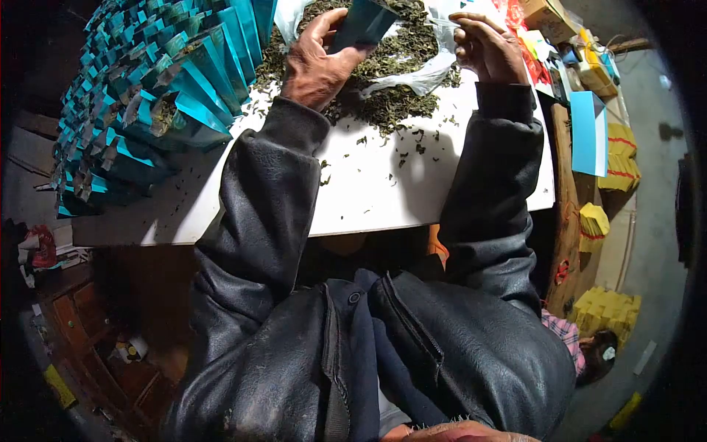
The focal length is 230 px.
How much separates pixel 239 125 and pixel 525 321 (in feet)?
1.412

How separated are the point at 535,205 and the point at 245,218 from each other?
1.593 ft

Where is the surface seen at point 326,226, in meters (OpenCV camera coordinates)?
(-0.031, 0.019, 0.298)

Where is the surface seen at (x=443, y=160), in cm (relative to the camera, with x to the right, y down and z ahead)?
(13.8, -7.6, 30.8)

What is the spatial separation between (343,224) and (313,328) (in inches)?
5.62

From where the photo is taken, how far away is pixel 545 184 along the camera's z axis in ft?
1.094

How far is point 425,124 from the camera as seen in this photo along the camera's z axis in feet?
0.991

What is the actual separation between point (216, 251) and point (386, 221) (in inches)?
8.59

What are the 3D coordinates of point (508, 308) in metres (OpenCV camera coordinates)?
(0.171, 0.104, 0.184)

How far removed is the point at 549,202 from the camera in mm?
335

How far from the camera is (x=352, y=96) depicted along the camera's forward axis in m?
0.285

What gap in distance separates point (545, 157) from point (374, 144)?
1.260 feet

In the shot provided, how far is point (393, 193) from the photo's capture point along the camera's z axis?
0.304 metres

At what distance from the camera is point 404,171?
30.3cm

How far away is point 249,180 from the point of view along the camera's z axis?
0.203 meters

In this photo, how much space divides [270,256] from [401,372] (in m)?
0.166

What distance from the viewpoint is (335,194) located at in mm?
297

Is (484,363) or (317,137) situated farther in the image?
(317,137)

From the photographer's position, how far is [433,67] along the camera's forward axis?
272 millimetres

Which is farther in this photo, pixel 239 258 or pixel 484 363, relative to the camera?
pixel 239 258
